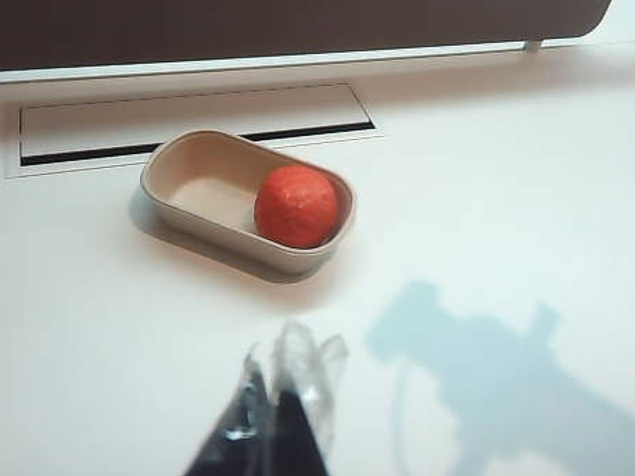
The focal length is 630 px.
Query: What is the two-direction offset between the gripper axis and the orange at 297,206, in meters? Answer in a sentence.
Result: The in-plane displacement from the gripper axis to the orange at 297,206 amounts to 0.021 m to the left and 0.217 m down.
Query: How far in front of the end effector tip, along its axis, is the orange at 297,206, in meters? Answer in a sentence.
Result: Along where the gripper points, the separation between its tips and the orange at 297,206 is 0.367 m.
